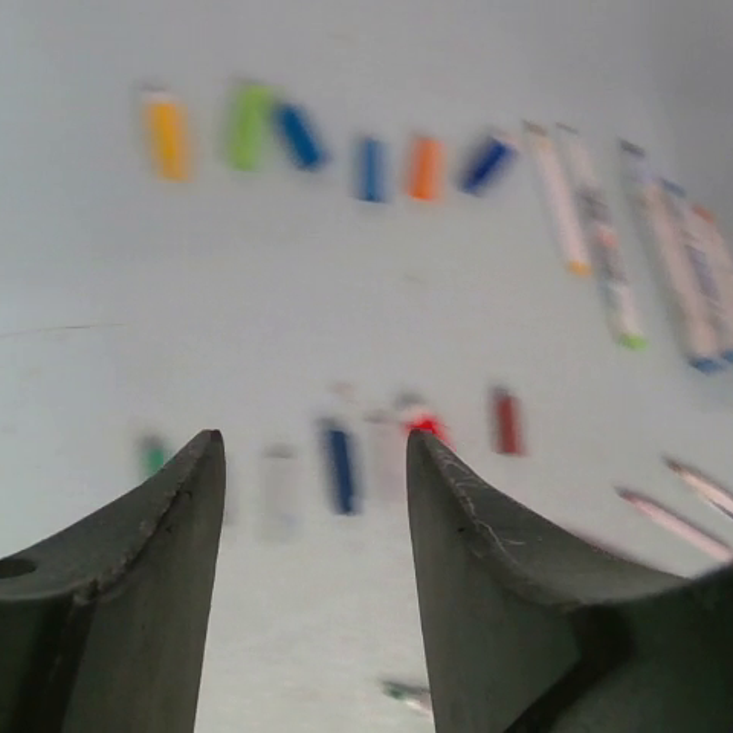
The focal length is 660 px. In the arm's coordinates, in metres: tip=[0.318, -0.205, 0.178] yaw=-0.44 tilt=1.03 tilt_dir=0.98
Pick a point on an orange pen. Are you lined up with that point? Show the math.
Orange pen: pixel (428, 151)
Going straight down, the gripper lands at: (230, 448)
Error right in the image ~ 0.102 m
Error up in the image ~ 0.159 m
Image right, in the arm's axes = (cos(yaw), sin(yaw)) = (cos(-0.44), sin(-0.44)) = (0.905, -0.426)
Image up, in the arm's axes = (-sin(yaw), cos(yaw)) = (0.426, 0.905)
Move = error right * image right + error up * image up = 0.102 * (0.905, -0.426) + 0.159 * (0.426, 0.905) = (0.160, 0.100) m
Goal = tip + move = (0.318, -0.205) + (0.160, 0.100) = (0.478, -0.105) m
Length of the move = sqrt(0.160**2 + 0.100**2) = 0.189 m
Lined up (within 0.02 m)? 0.189 >= 0.02, so no
